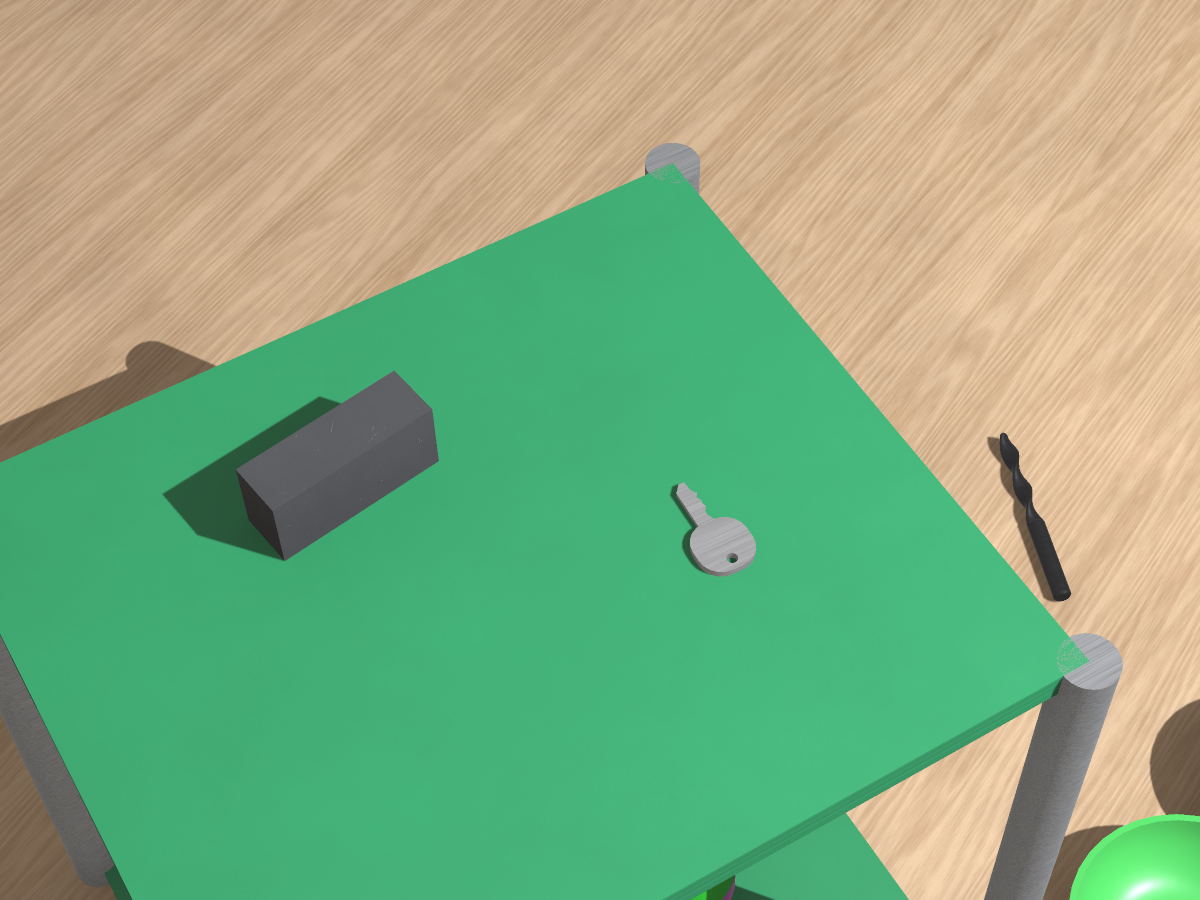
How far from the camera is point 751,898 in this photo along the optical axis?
0.99 meters

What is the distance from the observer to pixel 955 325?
1204 millimetres

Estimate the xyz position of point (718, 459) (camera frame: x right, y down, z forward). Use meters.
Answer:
(0.042, 0.003, 0.781)

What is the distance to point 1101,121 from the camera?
1.29m

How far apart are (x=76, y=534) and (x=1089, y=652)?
34.9 centimetres

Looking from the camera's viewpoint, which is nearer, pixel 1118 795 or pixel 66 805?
pixel 66 805

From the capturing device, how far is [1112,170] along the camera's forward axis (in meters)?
1.27

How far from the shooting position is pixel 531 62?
4.361 feet

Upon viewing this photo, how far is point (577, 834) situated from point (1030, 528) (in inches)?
19.07

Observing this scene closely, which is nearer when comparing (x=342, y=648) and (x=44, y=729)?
(x=342, y=648)

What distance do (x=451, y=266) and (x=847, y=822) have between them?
1.136ft

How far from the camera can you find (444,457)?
784mm

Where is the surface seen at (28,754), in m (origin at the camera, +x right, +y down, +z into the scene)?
(-0.237, 0.126, 0.913)

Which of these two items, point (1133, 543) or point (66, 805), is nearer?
point (66, 805)

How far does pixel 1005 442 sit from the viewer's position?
1148 millimetres

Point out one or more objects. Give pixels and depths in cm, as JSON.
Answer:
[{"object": "key", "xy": [716, 538], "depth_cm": 75.8}]

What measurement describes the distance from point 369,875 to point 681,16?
2.567 feet

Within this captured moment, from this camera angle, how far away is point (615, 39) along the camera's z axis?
1.34 m
